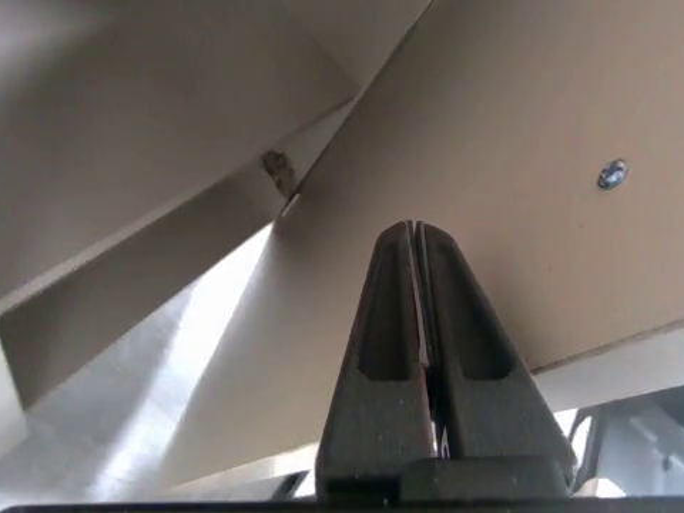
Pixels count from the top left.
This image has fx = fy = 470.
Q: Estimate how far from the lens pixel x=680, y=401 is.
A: 16.4 in.
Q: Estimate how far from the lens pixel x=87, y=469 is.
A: 23.0 in.
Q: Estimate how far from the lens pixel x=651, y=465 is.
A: 15.7 in.
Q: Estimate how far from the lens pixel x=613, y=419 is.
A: 15.9 in.
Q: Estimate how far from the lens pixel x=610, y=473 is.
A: 15.0 in.
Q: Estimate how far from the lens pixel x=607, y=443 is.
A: 15.4 in.
